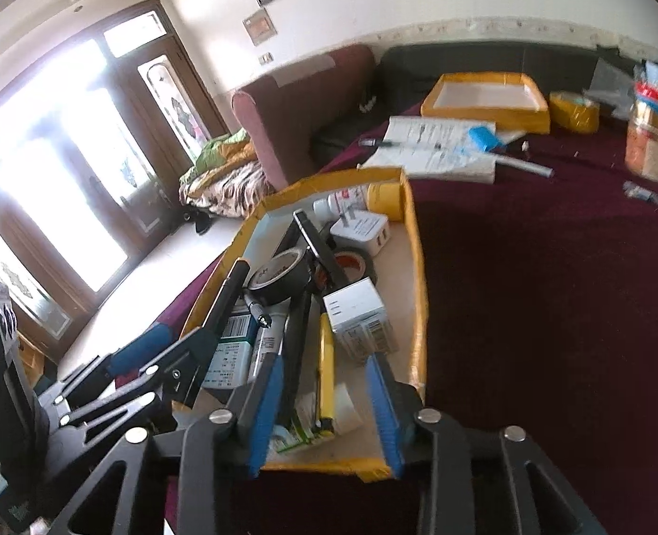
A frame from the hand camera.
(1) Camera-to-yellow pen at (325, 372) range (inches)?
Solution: ~6.4 inches
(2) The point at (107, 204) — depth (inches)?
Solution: ~86.0 inches
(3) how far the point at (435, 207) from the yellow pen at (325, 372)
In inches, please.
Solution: ~8.8 inches
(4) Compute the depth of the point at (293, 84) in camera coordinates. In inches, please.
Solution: ~46.7 inches
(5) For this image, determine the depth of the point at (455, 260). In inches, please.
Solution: ~9.5 inches
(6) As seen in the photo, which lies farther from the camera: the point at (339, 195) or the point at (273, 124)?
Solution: The point at (273, 124)
